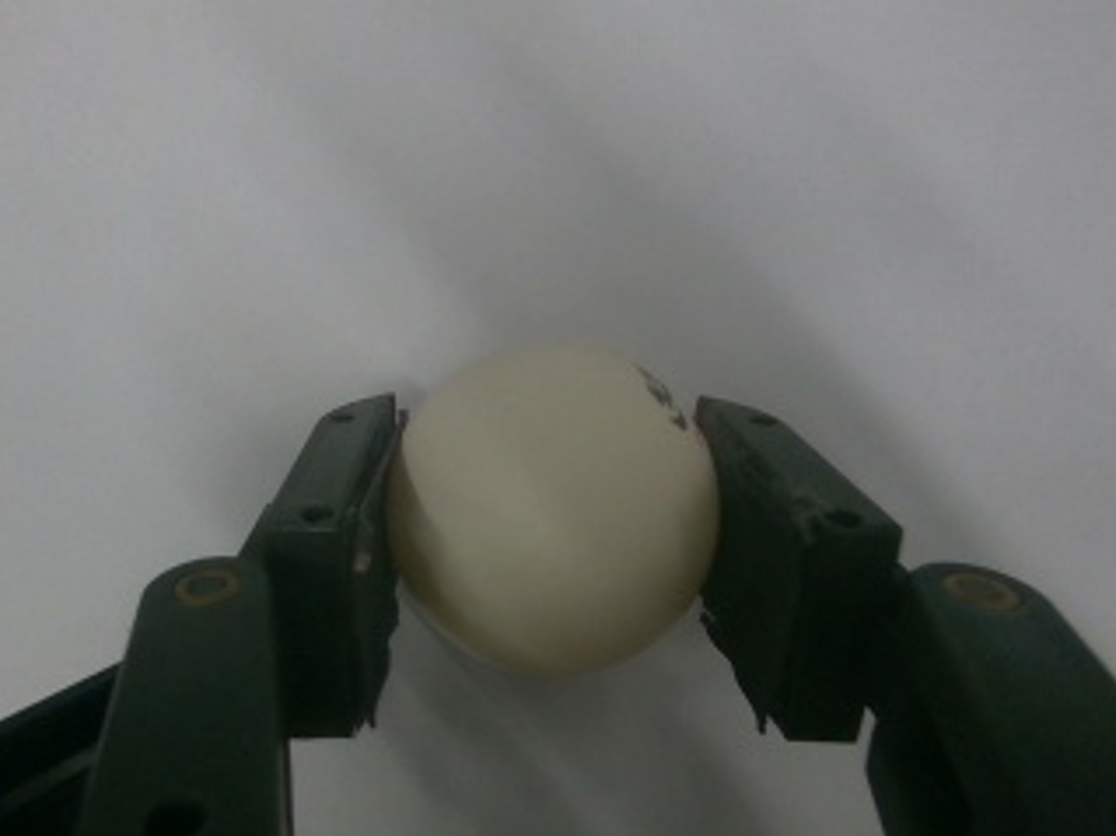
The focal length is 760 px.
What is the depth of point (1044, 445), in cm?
11.9
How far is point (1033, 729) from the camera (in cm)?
5.3
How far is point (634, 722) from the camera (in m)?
0.114
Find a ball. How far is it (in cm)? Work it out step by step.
Pixel: (554, 473)
Endpoints: (390, 510), (715, 510)
Size in pixels = 715 - 390 = 325 px
True size: about 3.7 cm
Depth = focal length * true size / size in pixels = 760 * 3.7 / 325 = 8.7 cm
